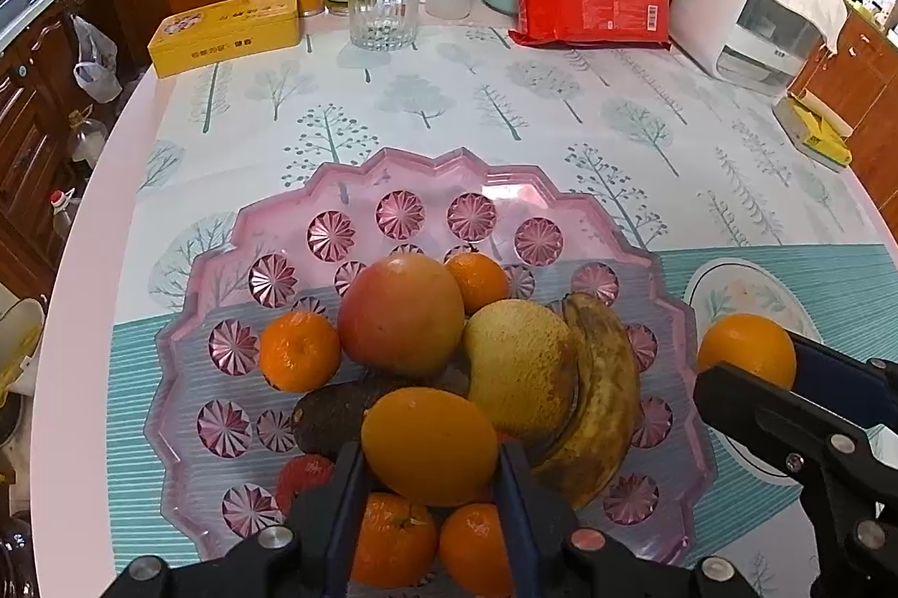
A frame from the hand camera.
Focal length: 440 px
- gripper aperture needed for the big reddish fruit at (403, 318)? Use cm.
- 6.0 centimetres
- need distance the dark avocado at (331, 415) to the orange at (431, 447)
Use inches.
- 4.0 inches
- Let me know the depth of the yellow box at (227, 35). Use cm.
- 37.4 centimetres
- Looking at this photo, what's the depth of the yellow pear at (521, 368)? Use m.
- 0.191 metres
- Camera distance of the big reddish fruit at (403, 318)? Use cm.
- 20.2 centimetres
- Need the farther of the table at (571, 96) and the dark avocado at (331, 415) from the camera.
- the table
